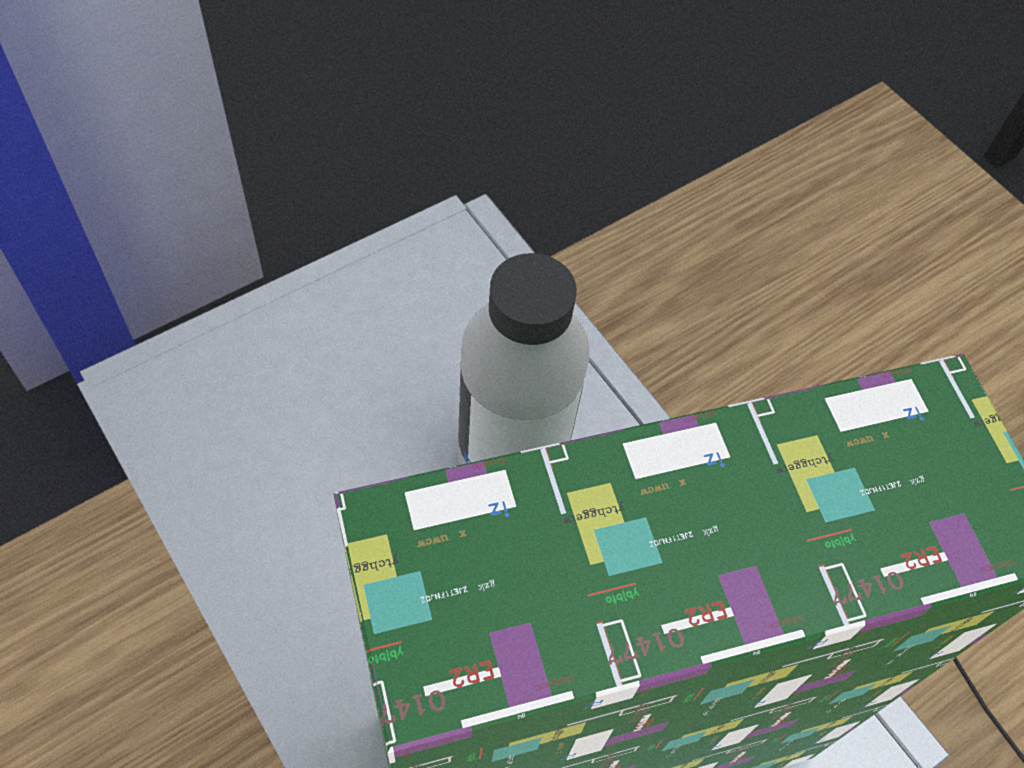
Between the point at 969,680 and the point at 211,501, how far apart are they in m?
0.82

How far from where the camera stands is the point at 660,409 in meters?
0.49

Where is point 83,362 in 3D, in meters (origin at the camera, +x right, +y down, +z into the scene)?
(-0.603, -0.030, 1.514)

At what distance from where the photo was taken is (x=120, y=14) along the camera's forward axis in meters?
1.49

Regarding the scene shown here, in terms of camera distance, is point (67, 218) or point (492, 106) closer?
point (67, 218)

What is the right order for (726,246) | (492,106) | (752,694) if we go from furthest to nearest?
(492,106)
(726,246)
(752,694)

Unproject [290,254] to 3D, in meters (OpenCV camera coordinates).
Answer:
(-0.444, -0.260, 2.158)

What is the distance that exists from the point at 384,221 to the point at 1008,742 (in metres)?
1.57

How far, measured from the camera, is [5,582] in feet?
3.32

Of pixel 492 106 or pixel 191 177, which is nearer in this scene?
pixel 191 177

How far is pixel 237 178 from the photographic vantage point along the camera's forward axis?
6.134ft

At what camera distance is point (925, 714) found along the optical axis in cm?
99.9

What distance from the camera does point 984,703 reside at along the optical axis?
1003 millimetres

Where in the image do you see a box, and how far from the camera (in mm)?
(690,579), 233 mm

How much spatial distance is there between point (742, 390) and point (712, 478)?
0.94m

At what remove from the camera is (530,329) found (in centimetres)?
36.5

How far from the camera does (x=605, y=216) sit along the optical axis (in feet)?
7.40

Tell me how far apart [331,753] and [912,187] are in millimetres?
1150
